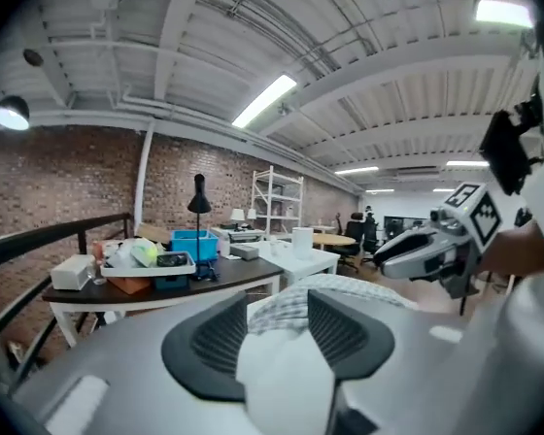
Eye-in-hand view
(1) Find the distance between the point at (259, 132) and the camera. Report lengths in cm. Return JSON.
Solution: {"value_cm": 263.4}
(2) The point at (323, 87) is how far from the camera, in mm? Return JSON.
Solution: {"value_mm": 1492}
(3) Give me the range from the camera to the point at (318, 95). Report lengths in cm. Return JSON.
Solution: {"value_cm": 157.6}
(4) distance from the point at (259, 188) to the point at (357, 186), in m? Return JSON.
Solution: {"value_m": 4.276}
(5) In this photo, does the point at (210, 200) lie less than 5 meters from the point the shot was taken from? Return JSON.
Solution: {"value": true}
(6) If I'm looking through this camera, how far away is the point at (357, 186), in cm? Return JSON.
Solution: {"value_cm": 534.1}
